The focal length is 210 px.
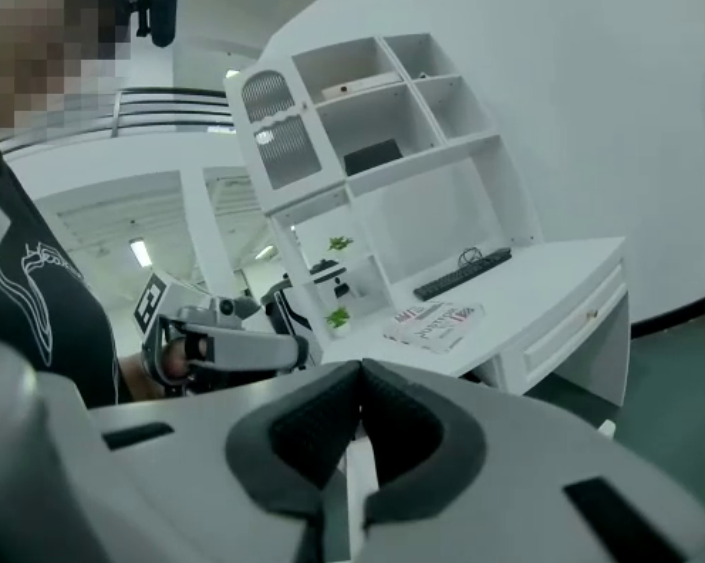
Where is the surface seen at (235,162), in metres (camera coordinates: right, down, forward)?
(-1.167, -1.133, 1.771)

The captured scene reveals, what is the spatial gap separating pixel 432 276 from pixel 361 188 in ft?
1.608

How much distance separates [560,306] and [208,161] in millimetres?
2472

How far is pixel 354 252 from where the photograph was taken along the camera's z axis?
712 millimetres

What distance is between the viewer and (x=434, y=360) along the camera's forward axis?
0.417m

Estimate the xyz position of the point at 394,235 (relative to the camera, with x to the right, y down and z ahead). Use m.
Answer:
(0.196, -0.215, 0.973)

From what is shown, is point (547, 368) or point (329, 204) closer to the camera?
point (547, 368)

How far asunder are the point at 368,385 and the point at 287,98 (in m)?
0.898

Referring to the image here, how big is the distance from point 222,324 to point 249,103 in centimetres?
83.8

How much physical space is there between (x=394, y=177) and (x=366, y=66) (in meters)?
0.591

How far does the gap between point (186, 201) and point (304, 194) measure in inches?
60.63

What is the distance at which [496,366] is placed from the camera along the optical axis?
37.0 centimetres

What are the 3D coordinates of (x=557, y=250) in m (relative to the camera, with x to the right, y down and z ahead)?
(0.724, -0.089, 0.570)

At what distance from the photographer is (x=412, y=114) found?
2.259 ft

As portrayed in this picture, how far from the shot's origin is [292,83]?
59.2 centimetres

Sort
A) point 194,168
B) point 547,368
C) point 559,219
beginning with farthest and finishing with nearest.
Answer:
1. point 194,168
2. point 559,219
3. point 547,368

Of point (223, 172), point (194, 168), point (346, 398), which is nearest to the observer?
point (346, 398)

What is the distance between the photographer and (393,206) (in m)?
0.955

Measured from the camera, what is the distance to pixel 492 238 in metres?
0.938

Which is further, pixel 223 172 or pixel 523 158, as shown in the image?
pixel 223 172

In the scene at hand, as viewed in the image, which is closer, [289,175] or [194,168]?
[289,175]

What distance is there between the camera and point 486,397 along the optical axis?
0.222 ft

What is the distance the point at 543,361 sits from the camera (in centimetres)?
36.8
